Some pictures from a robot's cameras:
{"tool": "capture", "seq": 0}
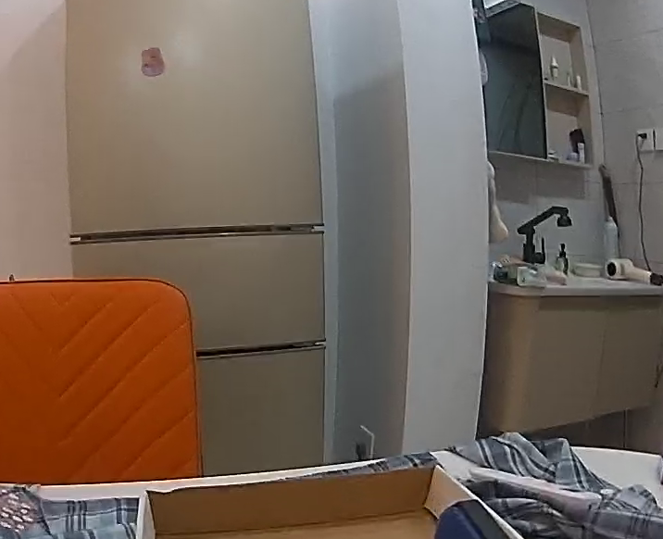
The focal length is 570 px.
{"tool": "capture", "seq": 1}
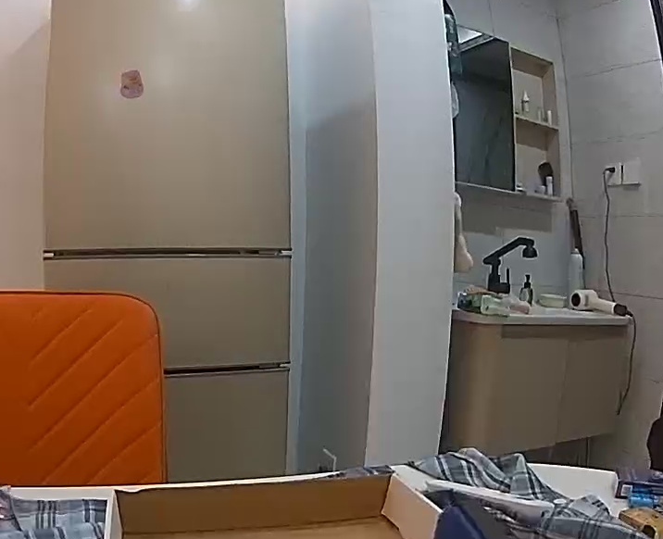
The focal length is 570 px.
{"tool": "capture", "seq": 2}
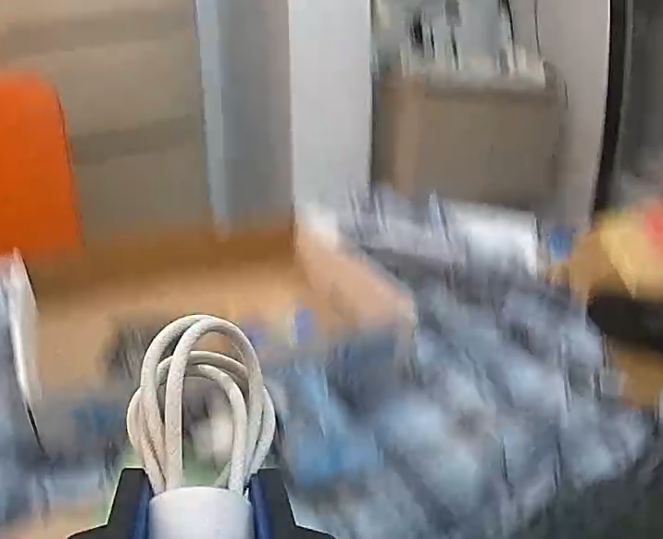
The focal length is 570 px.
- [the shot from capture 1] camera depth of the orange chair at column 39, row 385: 649 millimeters
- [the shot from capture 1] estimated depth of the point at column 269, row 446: 1233 millimeters
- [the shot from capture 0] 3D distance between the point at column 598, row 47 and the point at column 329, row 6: 1255 millimeters
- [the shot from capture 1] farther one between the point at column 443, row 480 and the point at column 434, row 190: the point at column 434, row 190
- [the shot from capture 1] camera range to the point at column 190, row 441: 1151 millimeters
